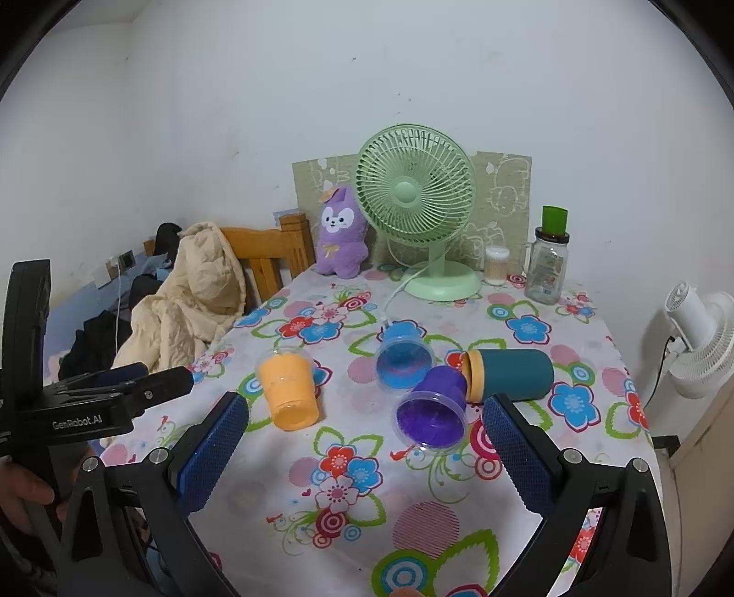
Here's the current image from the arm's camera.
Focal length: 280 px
Which horizontal direction in the camera image points from the blue cup near (404, 358) toward the orange cup near (288, 390): left or right?
Answer:
left
If someone meant to list the blue cup near (404, 358) and the orange cup near (288, 390) from right to left but mistakenly went left to right, which would they name first, the orange cup near (288, 390) or the blue cup near (404, 358)?
Answer:
the orange cup
